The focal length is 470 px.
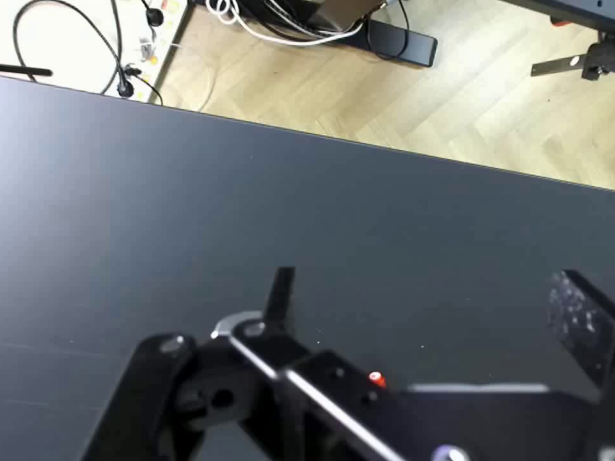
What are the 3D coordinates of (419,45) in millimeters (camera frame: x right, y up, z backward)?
(287, 475, -1189)

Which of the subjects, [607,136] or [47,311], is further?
[607,136]

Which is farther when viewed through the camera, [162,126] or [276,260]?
[276,260]

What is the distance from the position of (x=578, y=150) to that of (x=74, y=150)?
138.7 cm

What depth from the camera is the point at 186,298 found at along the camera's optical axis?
1.547ft

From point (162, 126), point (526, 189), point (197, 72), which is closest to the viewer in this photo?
point (162, 126)

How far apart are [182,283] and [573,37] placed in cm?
132.6

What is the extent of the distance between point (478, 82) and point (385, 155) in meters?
0.95

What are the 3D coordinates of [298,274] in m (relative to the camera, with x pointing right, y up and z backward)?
(-0.008, -0.046, -0.484)

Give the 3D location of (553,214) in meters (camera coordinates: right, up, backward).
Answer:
(0.279, 0.018, -0.515)

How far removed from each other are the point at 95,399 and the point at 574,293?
18.61 inches

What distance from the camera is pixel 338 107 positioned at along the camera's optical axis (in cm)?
122.5

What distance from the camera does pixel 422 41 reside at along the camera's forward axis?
1.19 metres

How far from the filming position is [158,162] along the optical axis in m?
0.44

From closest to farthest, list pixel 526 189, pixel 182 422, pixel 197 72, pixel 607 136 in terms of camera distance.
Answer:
pixel 182 422 < pixel 526 189 < pixel 197 72 < pixel 607 136

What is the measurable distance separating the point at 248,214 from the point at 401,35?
0.91 meters

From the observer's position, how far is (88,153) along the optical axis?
0.43m

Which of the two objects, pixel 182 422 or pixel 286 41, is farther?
pixel 286 41

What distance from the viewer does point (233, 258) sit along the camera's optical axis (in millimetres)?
470

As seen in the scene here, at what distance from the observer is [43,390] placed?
18.54 inches

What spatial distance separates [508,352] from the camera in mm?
549

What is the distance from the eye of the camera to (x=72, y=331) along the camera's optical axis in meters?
0.46

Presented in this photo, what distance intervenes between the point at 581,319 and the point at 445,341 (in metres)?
0.42
